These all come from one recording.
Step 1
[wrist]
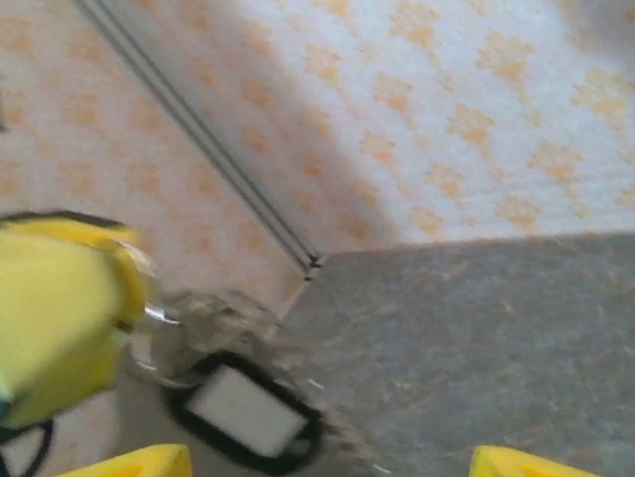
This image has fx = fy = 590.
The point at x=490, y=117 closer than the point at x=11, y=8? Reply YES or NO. YES
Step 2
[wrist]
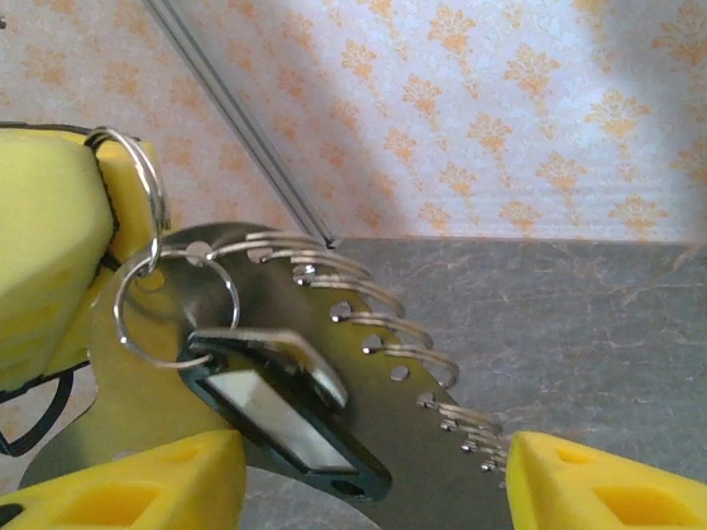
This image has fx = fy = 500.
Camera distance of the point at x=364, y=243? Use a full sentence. The depth at the point at x=364, y=243 is 86.1 cm.
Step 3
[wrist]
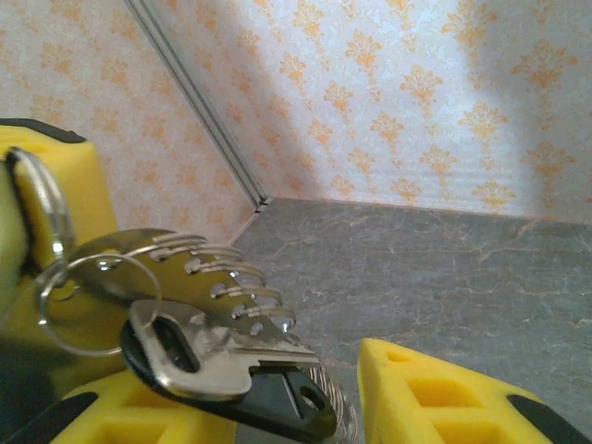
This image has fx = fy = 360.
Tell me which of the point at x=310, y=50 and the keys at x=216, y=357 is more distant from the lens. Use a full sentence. Comparing how far the point at x=310, y=50 and the keys at x=216, y=357 are from the camera, the farther is the point at x=310, y=50.
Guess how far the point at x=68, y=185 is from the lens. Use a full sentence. Looking through the camera, the point at x=68, y=185 is about 7.2 cm away.
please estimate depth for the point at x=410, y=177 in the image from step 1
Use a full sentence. Looking through the camera, the point at x=410, y=177 in the image from step 1 is about 74.1 cm away.
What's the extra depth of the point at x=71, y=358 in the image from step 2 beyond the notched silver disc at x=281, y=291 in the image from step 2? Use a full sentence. The point at x=71, y=358 in the image from step 2 sits deeper in the scene than the notched silver disc at x=281, y=291 in the image from step 2, by 3.3 cm.
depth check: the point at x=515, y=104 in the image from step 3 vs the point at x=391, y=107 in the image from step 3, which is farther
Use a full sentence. Of the point at x=515, y=104 in the image from step 3 and the point at x=391, y=107 in the image from step 3, the one sitting further away is the point at x=391, y=107 in the image from step 3.
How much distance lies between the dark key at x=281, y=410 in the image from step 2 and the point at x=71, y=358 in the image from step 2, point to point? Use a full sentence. The direct distance between the dark key at x=281, y=410 in the image from step 2 and the point at x=71, y=358 in the image from step 2 works out to 6.5 cm.
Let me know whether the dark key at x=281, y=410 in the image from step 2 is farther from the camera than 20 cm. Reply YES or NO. NO
